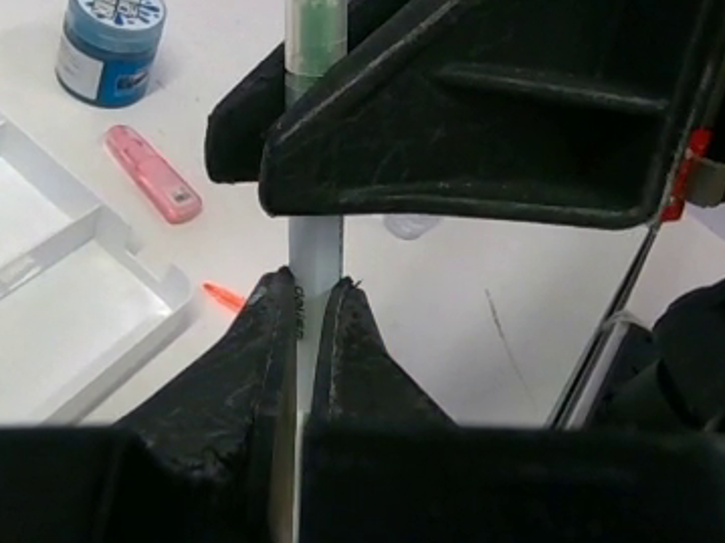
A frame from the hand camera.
How far off is the point at 515,45 from whoever took this picture?
13.3 centimeters

How far is the point at 515,45 located from the point at 5,43?
51.4 centimeters

Tell me the distance from the viewpoint to the point at 114,95.
54.2 centimeters

Is the distance from the camera to the point at 697,231 greater than the distance to the point at 5,43? (yes/no)
yes

How far is the point at 433,235 from me, looking through this camera?
61.0 centimeters

So how far away from us is the point at 633,465 in this picture?
3.4 centimeters

If I'm looking through this camera, how far away is the point at 79,192?
46.1 centimeters

